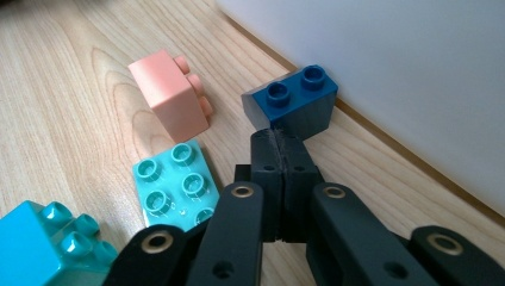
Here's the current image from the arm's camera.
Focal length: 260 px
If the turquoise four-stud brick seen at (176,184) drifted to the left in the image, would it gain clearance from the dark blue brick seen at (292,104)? Yes.
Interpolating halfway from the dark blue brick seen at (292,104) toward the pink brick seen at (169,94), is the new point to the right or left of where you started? Left.
